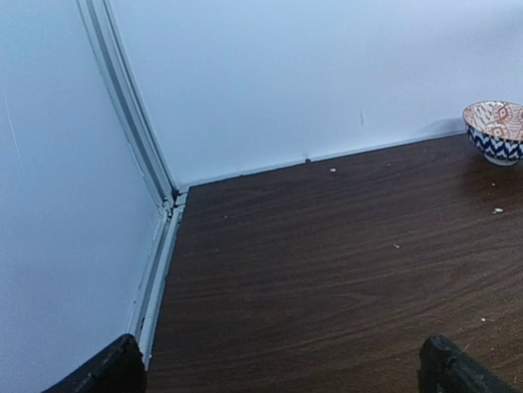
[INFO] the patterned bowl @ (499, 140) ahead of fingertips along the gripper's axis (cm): 25.6
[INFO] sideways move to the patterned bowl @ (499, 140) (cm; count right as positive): 24.8
